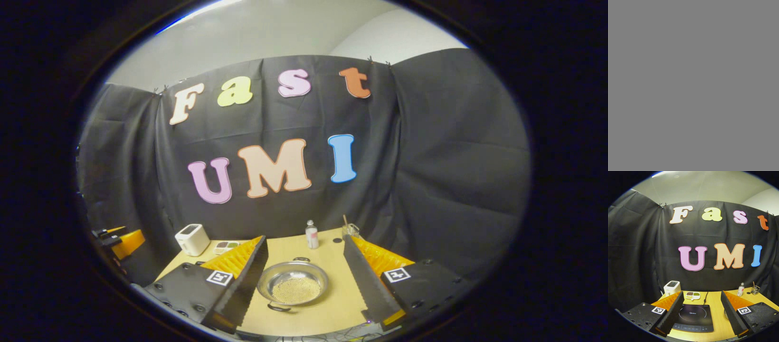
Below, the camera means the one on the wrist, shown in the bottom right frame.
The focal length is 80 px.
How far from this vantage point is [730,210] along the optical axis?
2.375ft

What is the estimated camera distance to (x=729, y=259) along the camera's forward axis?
732mm

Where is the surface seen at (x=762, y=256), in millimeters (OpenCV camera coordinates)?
(851, 0, 660)

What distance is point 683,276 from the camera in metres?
0.83

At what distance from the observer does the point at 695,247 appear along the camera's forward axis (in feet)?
2.62

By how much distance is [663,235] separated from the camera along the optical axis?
0.87 meters

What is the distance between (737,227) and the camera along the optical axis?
71.4 centimetres

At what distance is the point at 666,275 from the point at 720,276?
636mm

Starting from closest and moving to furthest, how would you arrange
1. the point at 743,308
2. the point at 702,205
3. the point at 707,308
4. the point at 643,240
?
the point at 743,308 → the point at 707,308 → the point at 643,240 → the point at 702,205

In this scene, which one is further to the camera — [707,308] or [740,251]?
[740,251]

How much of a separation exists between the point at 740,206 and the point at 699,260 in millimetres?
1034

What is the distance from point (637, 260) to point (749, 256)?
3.896 ft

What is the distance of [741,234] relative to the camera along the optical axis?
0.71 metres

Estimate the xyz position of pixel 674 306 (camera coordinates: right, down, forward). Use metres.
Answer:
(-0.032, 0.085, 0.091)

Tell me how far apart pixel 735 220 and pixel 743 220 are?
0.13m

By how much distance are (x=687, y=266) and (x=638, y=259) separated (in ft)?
1.75

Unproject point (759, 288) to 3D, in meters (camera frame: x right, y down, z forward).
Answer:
(0.726, 0.417, 0.526)

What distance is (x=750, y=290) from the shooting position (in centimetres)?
65.8

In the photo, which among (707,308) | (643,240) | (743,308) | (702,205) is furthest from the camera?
(702,205)

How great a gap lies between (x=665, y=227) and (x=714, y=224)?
601mm

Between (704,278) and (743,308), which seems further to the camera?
(704,278)

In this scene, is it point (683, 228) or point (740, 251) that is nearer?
point (740, 251)

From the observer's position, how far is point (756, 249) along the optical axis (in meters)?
0.67
